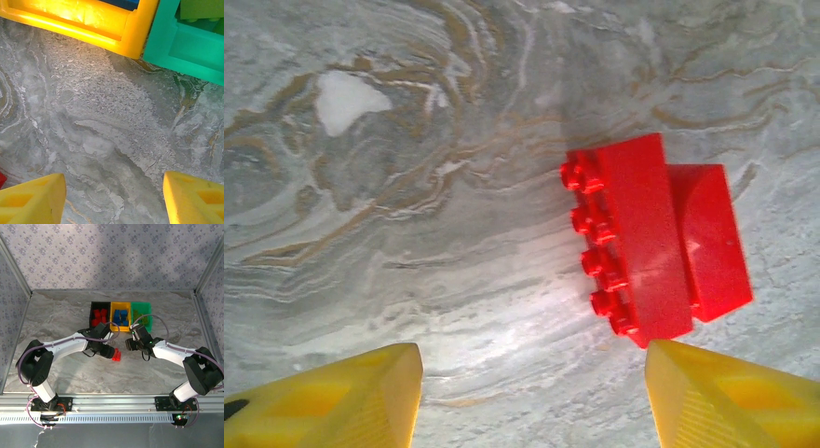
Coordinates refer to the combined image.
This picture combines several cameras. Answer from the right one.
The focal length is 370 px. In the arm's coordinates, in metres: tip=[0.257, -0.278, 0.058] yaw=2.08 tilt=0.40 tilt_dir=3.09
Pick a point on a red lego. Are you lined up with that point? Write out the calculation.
Red lego: at (644, 246)
Going straight down, the gripper lands at: (506, 306)
Offset right in the picture ≈ 0.037 m
Offset up in the picture ≈ 0.027 m
Picture right, in the arm's axes = (cos(yaw), sin(yaw)) = (cos(2.08), sin(2.08)) = (-0.487, 0.873)
Picture up, in the arm's axes = (-sin(yaw), cos(yaw)) = (-0.873, -0.487)
Move = offset right × picture right + offset up × picture up = 0.037 × (-0.487, 0.873) + 0.027 × (-0.873, -0.487) = (-0.042, 0.019) m
New position = tip + move = (0.257, -0.278) + (-0.042, 0.019) = (0.215, -0.259) m
Distance to move = √((-0.042)² + 0.019²) = 0.046 m
Lined up (within 0.02 m)? 0.046 ≥ 0.02, so no
